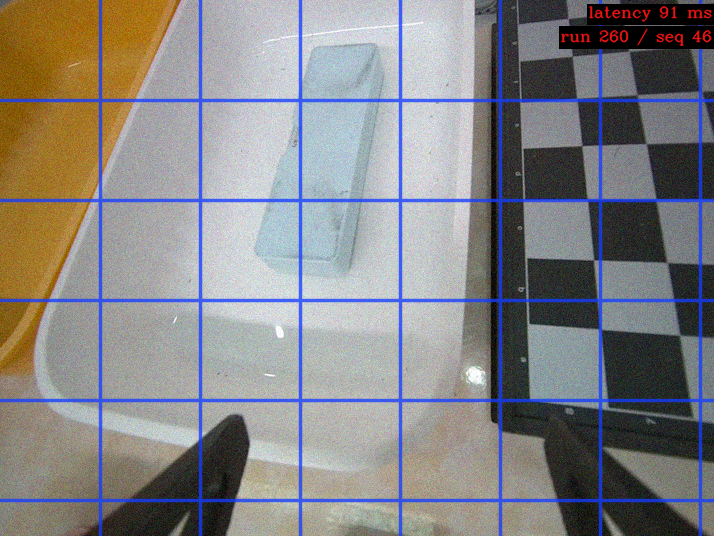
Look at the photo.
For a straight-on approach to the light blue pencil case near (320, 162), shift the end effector 6.1 centimeters left and 4.9 centimeters up.
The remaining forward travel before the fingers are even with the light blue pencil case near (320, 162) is 17.7 centimeters.
